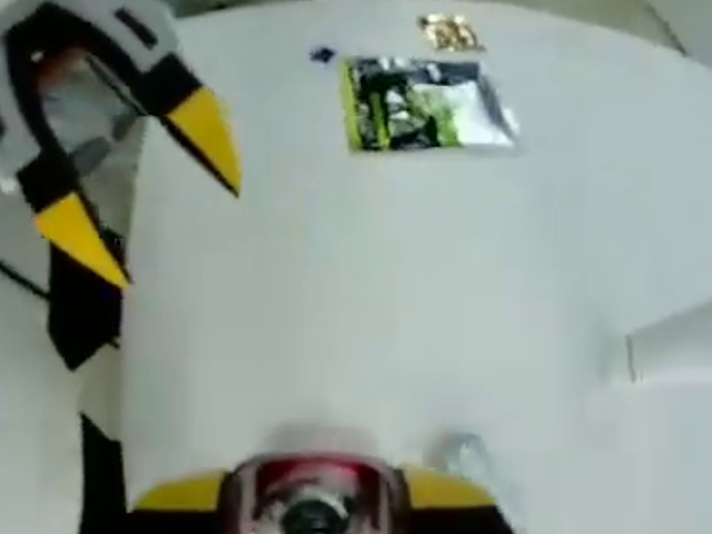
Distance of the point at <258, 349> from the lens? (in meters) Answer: 0.276 m
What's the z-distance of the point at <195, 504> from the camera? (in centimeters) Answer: 8.0 cm
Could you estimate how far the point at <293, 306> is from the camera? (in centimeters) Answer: 28.7 cm
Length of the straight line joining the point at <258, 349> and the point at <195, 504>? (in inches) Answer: 7.8 in
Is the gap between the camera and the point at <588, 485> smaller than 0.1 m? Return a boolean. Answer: false
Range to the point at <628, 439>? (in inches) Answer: 10.3 in
